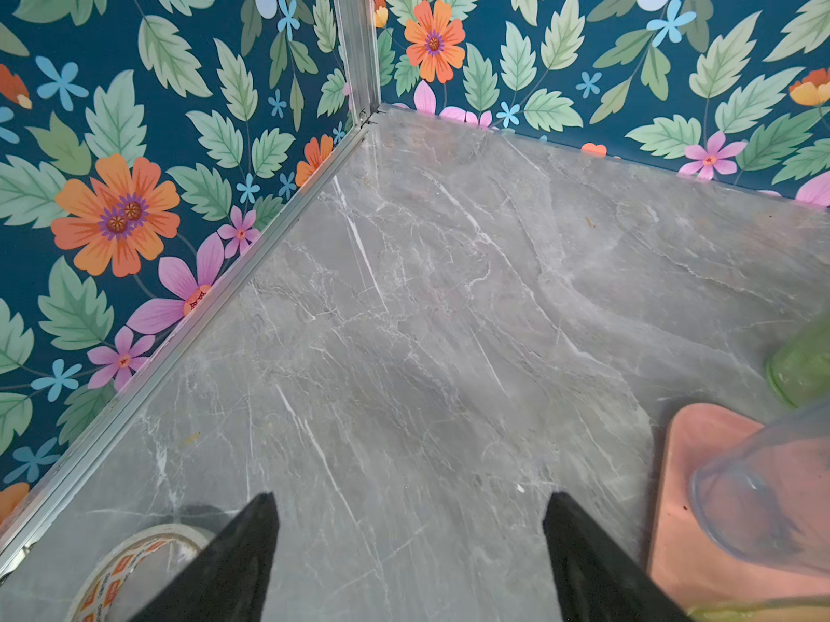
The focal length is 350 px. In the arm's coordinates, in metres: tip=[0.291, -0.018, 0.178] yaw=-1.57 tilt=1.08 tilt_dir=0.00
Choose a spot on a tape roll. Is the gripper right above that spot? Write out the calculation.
Tape roll: at (100, 588)
Where the gripper would land: (410, 553)
Offset right in the image ≈ -0.188 m
Offset up in the image ≈ -0.016 m
Image right, in the arm's axes = (cos(yaw), sin(yaw)) = (cos(-1.57), sin(-1.57)) = (0.001, -1.000)
Image up, in the arm's axes = (-sin(yaw), cos(yaw)) = (1.000, 0.001)
Move = offset right × image right + offset up × image up = -0.188 × (0.001, -1.000) + (-0.016) × (1.000, 0.001) = (-0.016, 0.188) m
Goal = tip + move = (0.291, -0.018) + (-0.016, 0.188) = (0.275, 0.170) m
Distance to move = √((-0.016)² + 0.188²) = 0.189 m
Lined up (within 0.02 m)? 0.189 ≥ 0.02, so no
